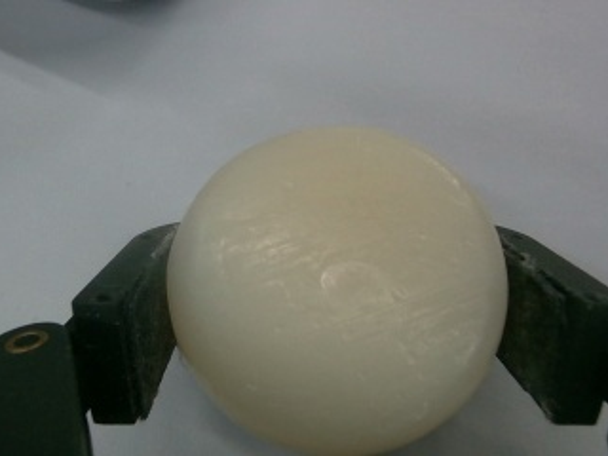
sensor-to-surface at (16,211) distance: 13.4 centimetres
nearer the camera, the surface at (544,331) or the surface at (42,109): the surface at (544,331)
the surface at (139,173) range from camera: 13.7 centimetres
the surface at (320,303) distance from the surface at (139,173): 9.4 centimetres
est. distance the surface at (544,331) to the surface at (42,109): 17.4 centimetres
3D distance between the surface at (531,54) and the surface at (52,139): 17.4 centimetres
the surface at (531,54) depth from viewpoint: 14.7 centimetres
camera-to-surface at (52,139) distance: 14.6 centimetres
